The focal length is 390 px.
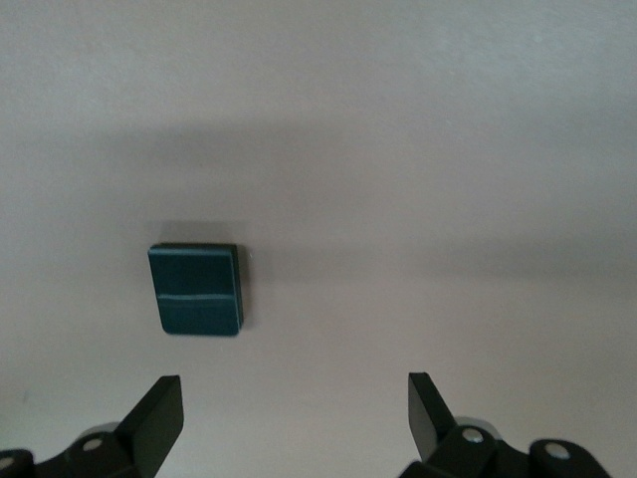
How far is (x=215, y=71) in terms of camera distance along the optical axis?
27.8 cm

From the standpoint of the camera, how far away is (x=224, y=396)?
15.23 inches

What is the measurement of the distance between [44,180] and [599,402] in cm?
52.9

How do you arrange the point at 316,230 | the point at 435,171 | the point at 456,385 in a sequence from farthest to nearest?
the point at 456,385 > the point at 316,230 > the point at 435,171

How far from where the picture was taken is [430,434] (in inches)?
4.63

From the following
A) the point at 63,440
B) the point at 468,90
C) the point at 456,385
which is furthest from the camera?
the point at 63,440

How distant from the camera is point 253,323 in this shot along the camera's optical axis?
1.157ft

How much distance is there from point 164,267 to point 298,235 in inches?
4.48

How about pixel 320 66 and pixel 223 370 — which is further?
pixel 223 370

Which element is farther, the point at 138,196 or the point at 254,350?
the point at 254,350

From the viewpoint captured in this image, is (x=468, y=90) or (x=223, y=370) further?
(x=223, y=370)

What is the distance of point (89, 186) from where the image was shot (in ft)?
1.041

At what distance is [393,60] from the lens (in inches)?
10.47

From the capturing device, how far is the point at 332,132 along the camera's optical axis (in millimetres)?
287

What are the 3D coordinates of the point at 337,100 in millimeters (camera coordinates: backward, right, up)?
(-278, 12, 102)

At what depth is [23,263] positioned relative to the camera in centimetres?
34.8

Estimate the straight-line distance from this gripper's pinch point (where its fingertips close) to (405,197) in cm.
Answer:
18.2

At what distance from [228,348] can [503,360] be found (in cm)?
25.3

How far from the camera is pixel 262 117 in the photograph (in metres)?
0.287

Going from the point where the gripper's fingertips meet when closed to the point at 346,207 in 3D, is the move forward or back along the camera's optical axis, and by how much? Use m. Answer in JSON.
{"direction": "forward", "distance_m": 0.143}

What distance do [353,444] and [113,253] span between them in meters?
0.300

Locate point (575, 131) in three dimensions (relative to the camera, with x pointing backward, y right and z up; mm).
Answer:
(-273, 182, 78)

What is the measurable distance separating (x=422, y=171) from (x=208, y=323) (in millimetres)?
219

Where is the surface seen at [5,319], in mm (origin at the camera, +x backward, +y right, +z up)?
(-372, -307, -77)

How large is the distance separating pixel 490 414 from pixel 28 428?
0.493 meters

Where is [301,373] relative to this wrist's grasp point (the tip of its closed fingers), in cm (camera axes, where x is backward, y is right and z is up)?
(-20.5, -0.8, -6.8)

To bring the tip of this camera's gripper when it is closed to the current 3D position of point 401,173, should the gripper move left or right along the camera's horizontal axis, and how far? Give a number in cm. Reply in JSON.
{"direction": "right", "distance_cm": 7.2}
